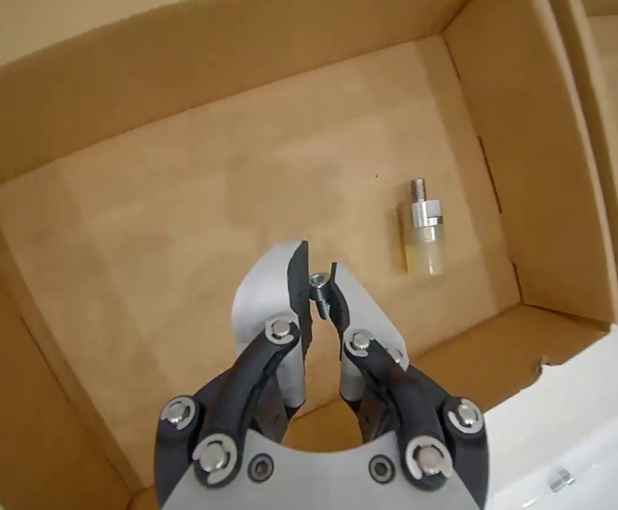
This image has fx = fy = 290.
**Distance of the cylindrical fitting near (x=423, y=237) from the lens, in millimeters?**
173

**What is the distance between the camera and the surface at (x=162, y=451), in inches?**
2.5

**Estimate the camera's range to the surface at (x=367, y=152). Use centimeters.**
18.3

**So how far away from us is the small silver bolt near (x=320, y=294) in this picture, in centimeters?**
12.7

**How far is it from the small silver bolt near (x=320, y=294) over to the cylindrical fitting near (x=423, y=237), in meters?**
0.084

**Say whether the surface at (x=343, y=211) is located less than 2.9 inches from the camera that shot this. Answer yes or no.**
no

